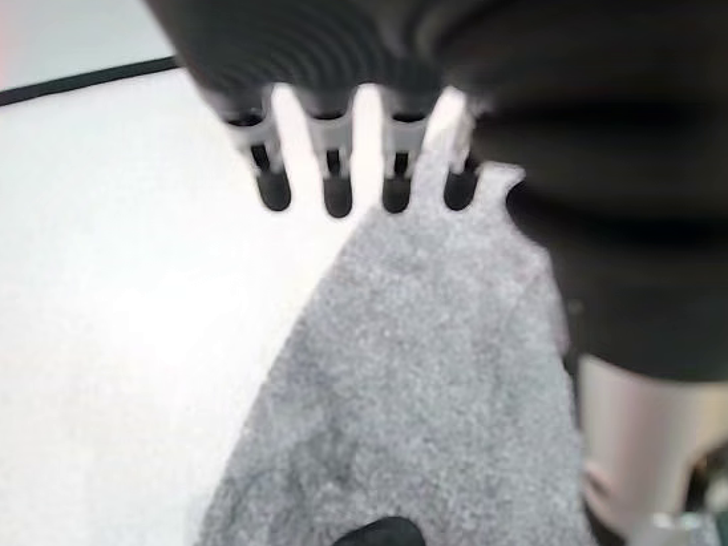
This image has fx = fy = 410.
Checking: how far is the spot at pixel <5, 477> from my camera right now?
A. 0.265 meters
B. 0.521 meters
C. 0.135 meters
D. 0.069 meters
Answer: B
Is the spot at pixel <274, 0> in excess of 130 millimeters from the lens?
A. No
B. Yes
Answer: A
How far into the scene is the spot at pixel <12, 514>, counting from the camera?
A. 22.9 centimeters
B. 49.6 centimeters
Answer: B
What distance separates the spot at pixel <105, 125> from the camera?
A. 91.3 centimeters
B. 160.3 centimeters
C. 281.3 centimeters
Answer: A
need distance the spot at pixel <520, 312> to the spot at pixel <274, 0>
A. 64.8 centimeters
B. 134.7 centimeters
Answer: A
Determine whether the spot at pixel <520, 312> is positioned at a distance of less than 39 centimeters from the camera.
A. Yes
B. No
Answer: B
